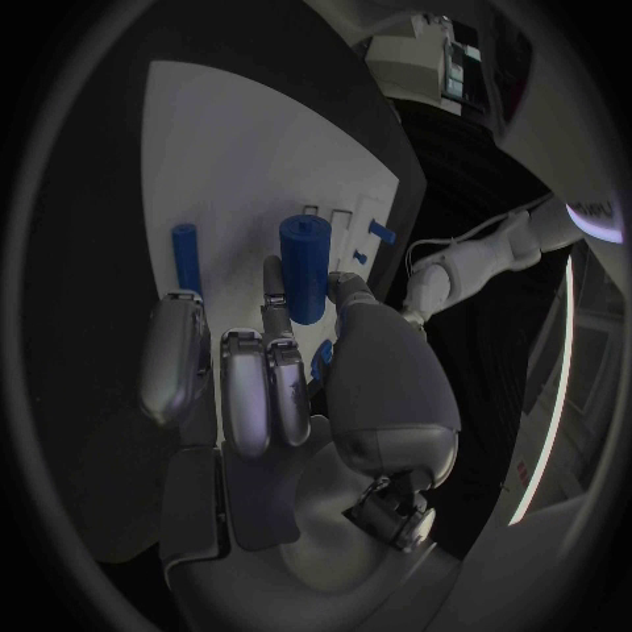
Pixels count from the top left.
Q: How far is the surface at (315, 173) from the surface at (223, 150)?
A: 8.8 cm
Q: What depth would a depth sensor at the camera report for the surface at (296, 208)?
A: 14.8 cm
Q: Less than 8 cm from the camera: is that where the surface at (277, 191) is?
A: no
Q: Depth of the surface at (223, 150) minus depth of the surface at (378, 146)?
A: -11.6 cm
